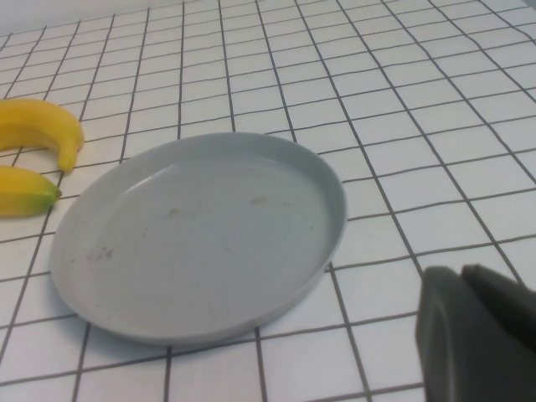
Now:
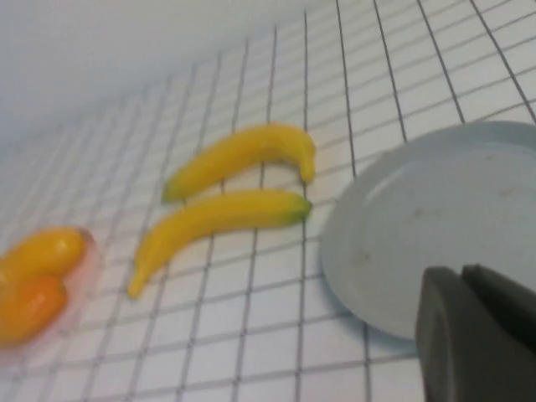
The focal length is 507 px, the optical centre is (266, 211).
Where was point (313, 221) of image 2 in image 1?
[58, 213]
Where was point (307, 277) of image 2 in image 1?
[33, 274]
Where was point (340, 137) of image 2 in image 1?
[115, 134]
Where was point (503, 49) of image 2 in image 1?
[282, 84]
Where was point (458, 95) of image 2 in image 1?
[235, 114]
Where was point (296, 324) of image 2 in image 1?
[7, 326]
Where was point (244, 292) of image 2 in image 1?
out of view
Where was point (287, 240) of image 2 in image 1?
[23, 232]
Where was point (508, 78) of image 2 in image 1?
[281, 108]
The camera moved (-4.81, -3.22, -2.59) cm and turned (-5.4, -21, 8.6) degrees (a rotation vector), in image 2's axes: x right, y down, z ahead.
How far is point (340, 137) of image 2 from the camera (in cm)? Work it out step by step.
In image 1: (115, 134)
Lens distortion: small
Without the rotation = (115, 134) rotated by (5.4, 21, -8.6) degrees = (291, 98)
Parallax in x = 291 - 340 = -49 px
Pixels from centre = 291 - 266 = 25 px
Depth = (focal length · move right - pixels from centre · move ahead) / parallax = (507 · (-4.81) - 25 · (-2.59)) / (-49) = (-2438.67 - (-64.75)) / (-49) = -2373.92 / (-49) = 48.4 cm
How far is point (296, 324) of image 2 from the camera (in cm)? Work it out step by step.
In image 1: (7, 326)
Lens distortion: small
Without the rotation = (7, 326) rotated by (5.4, 21, -8.6) degrees = (228, 287)
Parallax in x = 228 - 296 = -68 px
Pixels from centre = 228 - 266 = -38 px
Depth = (focal length · move right - pixels from centre · move ahead) / parallax = (507 · (-4.81) - (-38) · (-2.59)) / (-68) = (-2438.67 - 98.42) / (-68) = -2537.09 / (-68) = 37.3 cm
